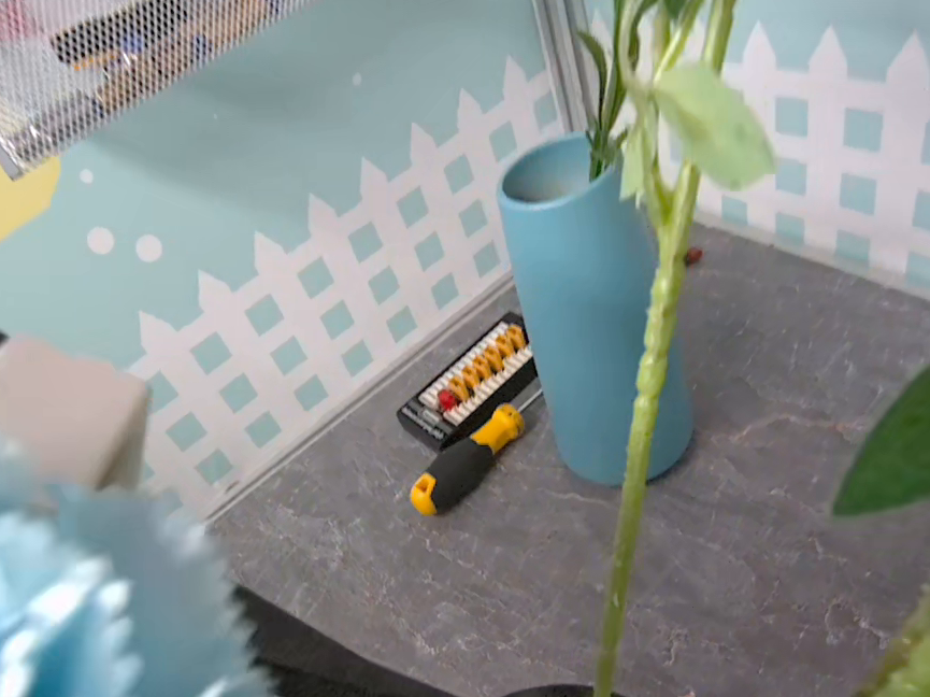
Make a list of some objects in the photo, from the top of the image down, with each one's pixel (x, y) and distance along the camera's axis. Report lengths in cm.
blue vase: [583, 256], 40.6 cm
yellow black screwdriver: [460, 467], 55.4 cm

